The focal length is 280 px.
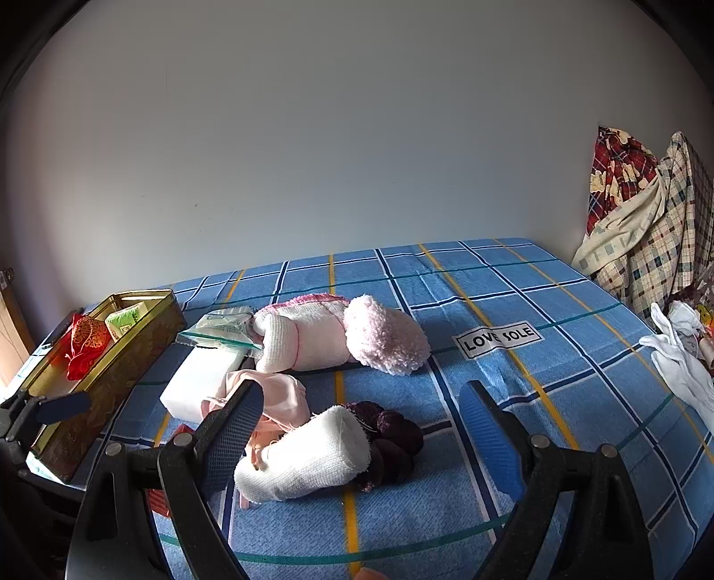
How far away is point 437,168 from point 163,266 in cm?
54.0

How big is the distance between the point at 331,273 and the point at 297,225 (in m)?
0.115

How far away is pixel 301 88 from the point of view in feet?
1.047

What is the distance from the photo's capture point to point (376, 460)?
0.125 m

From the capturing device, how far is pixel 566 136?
376mm

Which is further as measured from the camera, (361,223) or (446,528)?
(361,223)

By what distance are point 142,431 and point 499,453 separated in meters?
0.264

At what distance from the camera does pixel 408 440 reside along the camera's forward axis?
0.466ft

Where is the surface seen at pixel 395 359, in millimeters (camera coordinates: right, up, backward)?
(25, -38, -196)

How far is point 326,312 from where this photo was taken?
25.1 cm

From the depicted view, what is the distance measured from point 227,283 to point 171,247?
0.513 feet

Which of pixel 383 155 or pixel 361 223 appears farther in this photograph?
pixel 361 223

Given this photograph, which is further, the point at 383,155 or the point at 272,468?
the point at 383,155

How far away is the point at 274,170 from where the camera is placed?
0.386 m

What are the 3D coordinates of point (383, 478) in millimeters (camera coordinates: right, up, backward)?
(12, -92, -127)

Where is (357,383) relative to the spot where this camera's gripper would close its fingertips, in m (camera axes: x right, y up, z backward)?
(-0.004, -0.024, -0.083)

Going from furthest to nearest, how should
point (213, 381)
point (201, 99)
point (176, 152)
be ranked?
point (176, 152) → point (201, 99) → point (213, 381)

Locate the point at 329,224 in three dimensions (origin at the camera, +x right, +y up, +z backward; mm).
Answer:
(-53, 139, -444)

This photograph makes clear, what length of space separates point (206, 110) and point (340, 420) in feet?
1.595

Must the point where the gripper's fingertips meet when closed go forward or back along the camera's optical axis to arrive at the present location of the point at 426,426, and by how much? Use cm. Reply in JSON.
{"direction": "forward", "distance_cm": 4.0}

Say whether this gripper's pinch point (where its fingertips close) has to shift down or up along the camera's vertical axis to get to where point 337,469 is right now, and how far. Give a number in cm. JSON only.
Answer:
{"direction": "down", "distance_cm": 3.5}

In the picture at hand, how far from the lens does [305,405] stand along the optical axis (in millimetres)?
162

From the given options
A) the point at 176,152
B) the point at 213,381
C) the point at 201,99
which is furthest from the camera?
the point at 176,152

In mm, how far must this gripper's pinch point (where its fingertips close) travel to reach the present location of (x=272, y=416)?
60

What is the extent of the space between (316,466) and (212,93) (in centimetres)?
51.2

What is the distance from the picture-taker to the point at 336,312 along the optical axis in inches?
9.99

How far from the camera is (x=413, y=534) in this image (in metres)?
0.106
